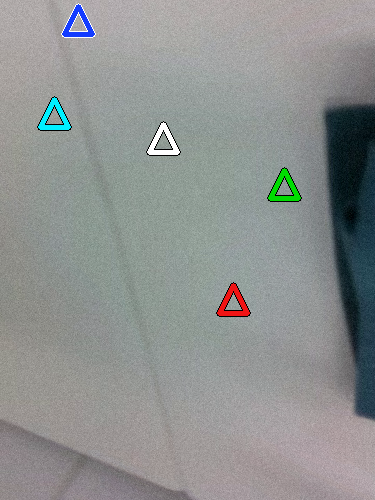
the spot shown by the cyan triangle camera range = 14 in
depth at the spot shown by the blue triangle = 12 in
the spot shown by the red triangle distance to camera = 16 in
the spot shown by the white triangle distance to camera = 13 in
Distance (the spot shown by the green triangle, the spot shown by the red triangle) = 5 in
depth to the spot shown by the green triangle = 12 in
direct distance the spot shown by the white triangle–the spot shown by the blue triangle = 4 in
